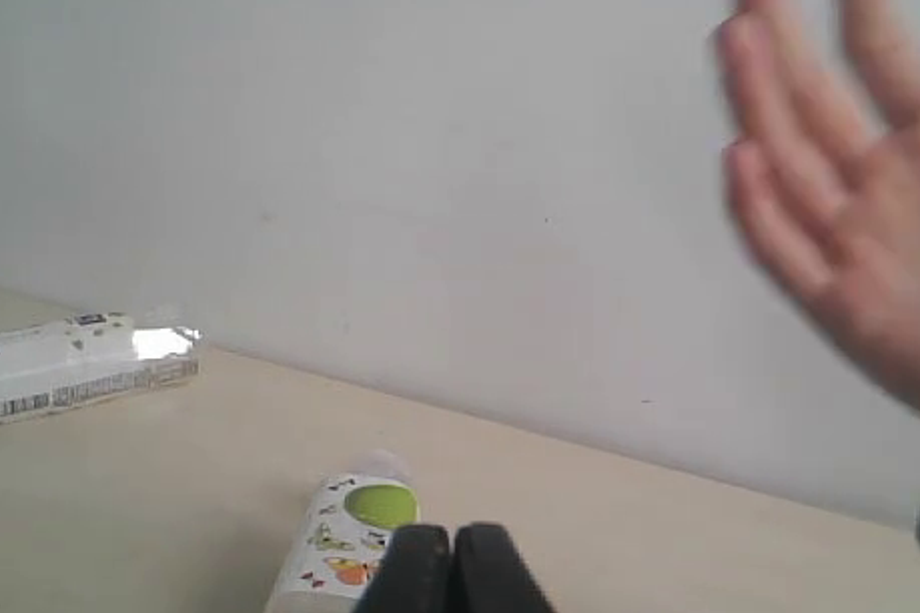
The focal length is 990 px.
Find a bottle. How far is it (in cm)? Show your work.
Position in the image: (63, 365)
Edges: (36, 327), (54, 411)
Apparent size = √((54 - 36)² + (411 - 327)²) = 86 px
Physical size ≈ 6.1 cm
Distance from the camera = focal length × physical size / apparent size = 990 × 6.1 / 86 = 70.2 cm
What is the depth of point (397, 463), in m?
0.625
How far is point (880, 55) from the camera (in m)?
0.284
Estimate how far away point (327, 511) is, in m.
0.511
